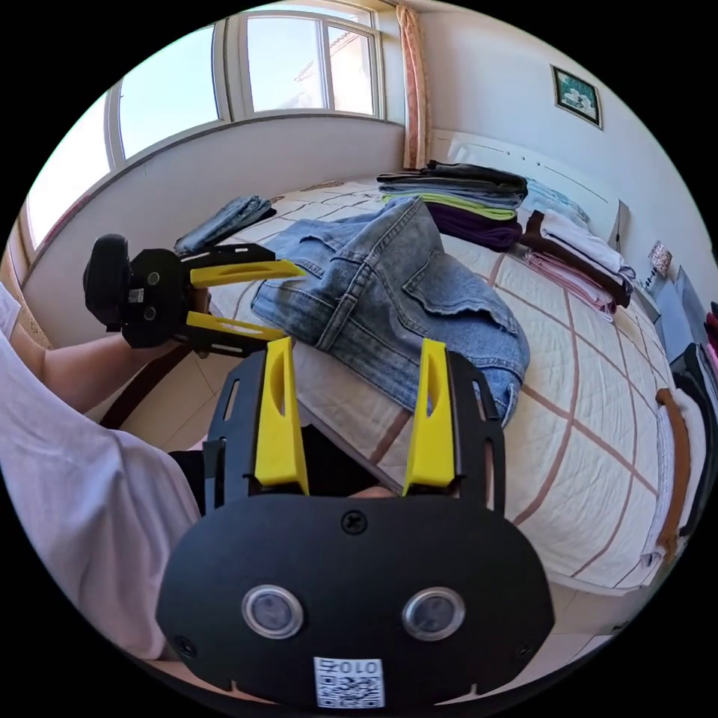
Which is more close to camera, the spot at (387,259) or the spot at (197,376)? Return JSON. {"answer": "spot at (387,259)"}
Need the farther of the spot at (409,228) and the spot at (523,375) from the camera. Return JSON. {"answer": "spot at (409,228)"}
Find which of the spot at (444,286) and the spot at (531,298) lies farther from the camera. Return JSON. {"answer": "spot at (531,298)"}
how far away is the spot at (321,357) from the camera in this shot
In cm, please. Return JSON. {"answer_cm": 30.9}
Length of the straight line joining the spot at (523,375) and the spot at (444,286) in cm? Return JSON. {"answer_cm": 18.1}
